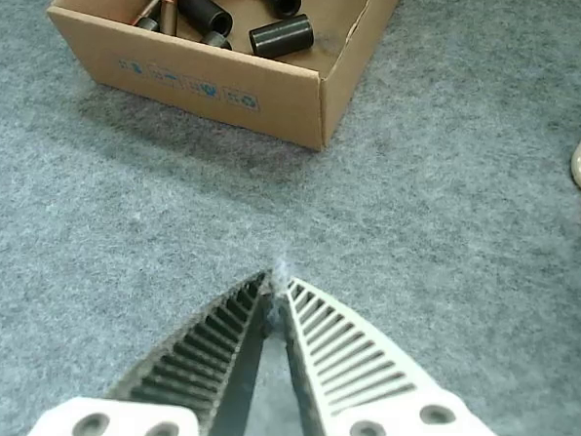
From where the picture was taken, the box near (223, 83) is about 21.4 cm away.
The surface at (533, 59) has a depth from the camera of 25.2 cm.
The range from the camera to the surface at (61, 169) is 23.7 cm.
From the viewpoint of this photo, the surface at (265, 397) is 17.4 cm away.
